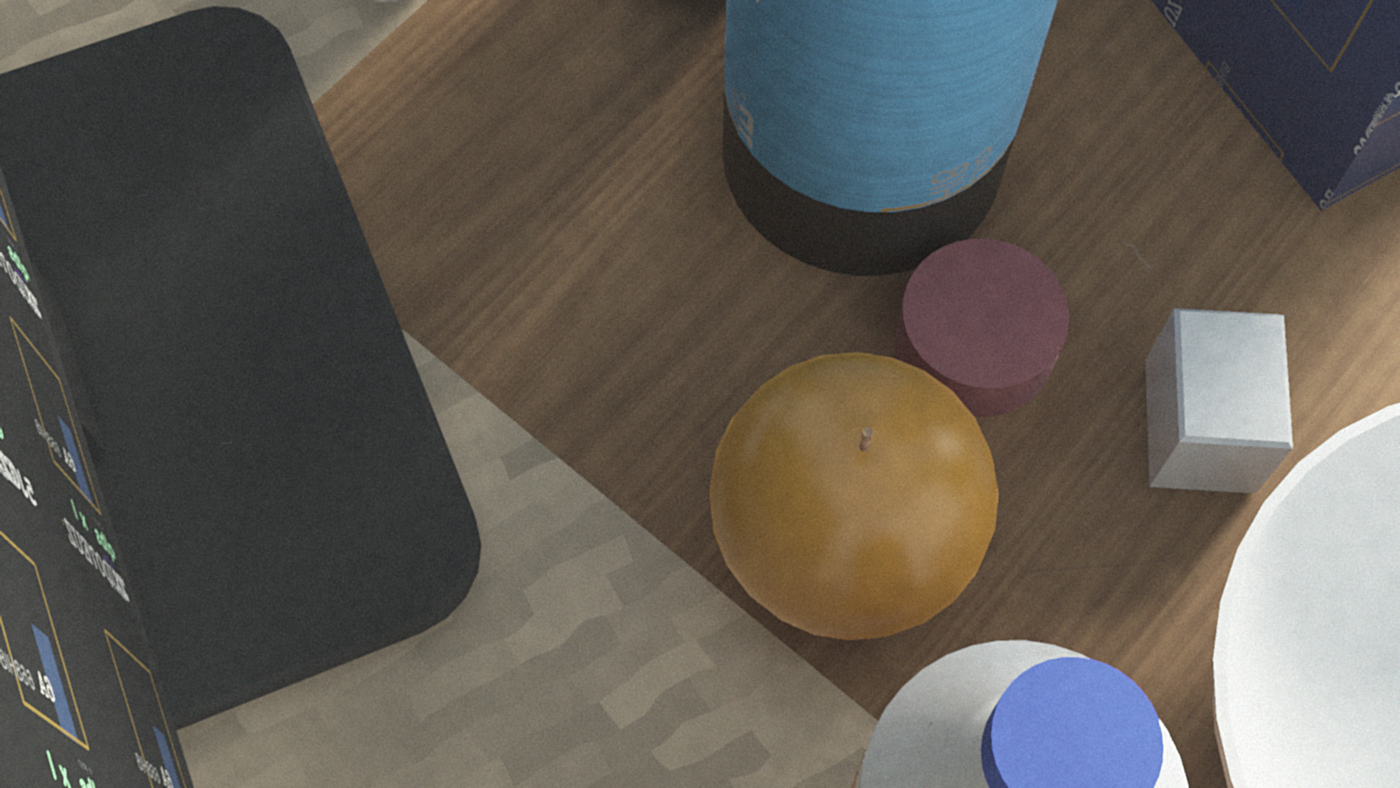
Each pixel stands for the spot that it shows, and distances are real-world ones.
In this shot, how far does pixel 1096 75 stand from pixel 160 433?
1.013 ft

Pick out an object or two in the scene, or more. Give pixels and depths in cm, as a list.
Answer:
- cap [984,323]: 52.3 cm

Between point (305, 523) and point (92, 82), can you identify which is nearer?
point (305, 523)

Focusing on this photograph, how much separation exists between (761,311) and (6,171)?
0.767ft

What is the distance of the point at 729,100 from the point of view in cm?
52.4

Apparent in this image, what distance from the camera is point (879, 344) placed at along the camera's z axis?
544mm

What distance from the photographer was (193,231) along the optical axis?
1.796ft

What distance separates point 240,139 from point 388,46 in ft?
0.192

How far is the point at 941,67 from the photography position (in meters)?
0.451

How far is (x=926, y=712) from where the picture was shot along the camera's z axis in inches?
14.19

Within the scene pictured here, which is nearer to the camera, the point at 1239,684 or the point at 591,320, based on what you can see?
the point at 1239,684

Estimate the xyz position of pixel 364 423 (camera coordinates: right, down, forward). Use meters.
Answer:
(-0.096, 0.008, 0.523)

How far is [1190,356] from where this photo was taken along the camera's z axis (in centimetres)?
50.2

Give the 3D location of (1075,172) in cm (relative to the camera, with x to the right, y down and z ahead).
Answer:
(11.7, -6.9, 56.8)

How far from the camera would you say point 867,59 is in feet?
1.471

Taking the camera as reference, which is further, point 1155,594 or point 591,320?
point 591,320

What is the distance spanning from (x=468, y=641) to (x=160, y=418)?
0.111m

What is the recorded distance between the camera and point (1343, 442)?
464mm
